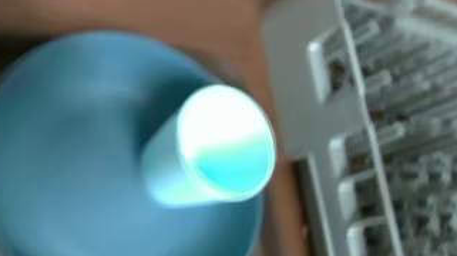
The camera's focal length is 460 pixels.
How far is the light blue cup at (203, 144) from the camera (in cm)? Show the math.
Actual size: about 9.5 cm
Endpoints: (144, 149), (274, 139)
Apparent size = sqrt((274 - 144)^2 + (149 - 139)^2) = 130 px
Distance = focal length * actual size / apparent size = 460 * 9.5 / 130 = 33.6 cm
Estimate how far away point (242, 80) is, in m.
0.453
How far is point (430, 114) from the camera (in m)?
0.539
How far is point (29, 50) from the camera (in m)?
0.333
